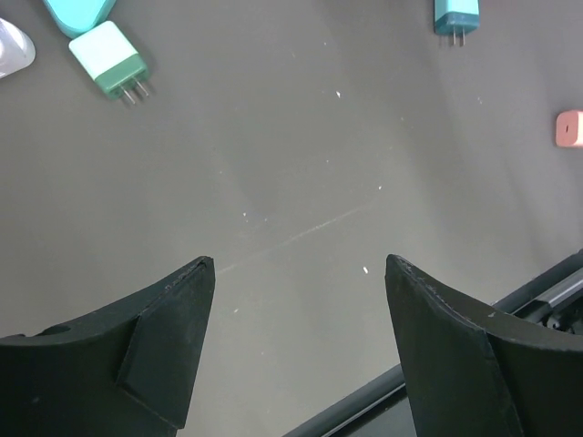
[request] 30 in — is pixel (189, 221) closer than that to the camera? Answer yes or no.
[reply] yes
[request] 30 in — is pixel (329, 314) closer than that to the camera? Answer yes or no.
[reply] yes
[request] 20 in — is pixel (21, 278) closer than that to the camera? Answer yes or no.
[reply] yes
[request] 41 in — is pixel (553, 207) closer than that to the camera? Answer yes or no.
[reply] yes
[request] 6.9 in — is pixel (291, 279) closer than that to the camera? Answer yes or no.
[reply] no
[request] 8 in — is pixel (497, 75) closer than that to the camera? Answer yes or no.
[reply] no
